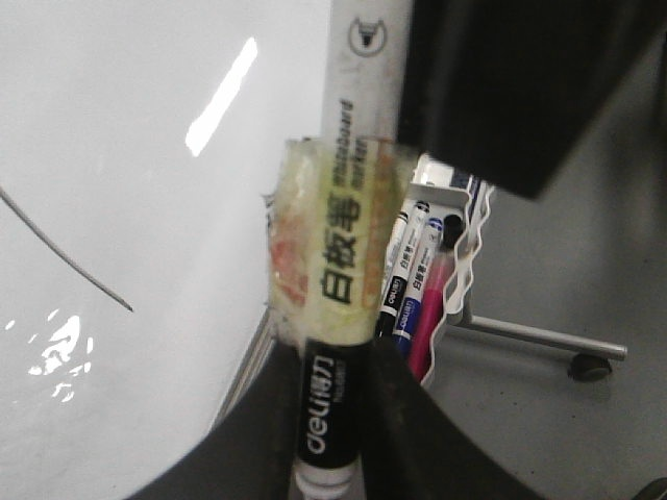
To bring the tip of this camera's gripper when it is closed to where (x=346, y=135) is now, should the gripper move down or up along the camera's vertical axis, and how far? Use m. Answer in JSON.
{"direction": "up", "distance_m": 0.049}

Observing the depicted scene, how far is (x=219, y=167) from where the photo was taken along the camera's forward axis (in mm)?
237

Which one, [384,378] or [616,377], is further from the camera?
[616,377]

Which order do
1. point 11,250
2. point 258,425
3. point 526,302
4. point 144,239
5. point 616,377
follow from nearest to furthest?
point 258,425
point 11,250
point 144,239
point 616,377
point 526,302

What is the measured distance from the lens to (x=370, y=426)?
0.311 feet

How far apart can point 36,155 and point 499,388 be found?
103.2 cm

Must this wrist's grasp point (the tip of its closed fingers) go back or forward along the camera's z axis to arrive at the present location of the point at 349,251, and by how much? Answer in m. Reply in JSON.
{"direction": "back", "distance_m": 0.025}

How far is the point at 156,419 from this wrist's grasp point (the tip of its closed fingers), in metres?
0.11

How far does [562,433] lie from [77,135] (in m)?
1.03

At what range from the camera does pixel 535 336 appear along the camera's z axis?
1042 mm

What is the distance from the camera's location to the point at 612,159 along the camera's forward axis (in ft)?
4.36

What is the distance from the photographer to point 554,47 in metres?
0.08

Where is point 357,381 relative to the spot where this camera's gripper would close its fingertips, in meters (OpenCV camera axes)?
(0.005, -0.004, -0.018)

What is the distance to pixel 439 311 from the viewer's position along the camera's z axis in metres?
0.41

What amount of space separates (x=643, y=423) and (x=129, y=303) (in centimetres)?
105.3

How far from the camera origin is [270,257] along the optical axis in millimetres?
98

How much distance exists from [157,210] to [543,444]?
38.70 inches

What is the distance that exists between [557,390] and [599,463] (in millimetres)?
142

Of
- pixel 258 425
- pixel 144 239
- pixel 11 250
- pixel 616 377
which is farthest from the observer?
pixel 616 377

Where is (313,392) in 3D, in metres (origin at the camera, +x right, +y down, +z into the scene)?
(-0.004, 0.031, 0.097)

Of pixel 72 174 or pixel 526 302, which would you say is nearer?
pixel 72 174

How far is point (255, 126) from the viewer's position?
25.7 cm

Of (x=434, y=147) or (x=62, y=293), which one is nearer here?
(x=434, y=147)

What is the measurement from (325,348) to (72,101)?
169 mm

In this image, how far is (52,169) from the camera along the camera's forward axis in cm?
19.5

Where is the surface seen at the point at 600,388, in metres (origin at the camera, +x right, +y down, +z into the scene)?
(0.519, 0.309, 1.010)

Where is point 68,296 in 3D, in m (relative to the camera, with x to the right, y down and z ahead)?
(-0.097, 0.025, 0.189)
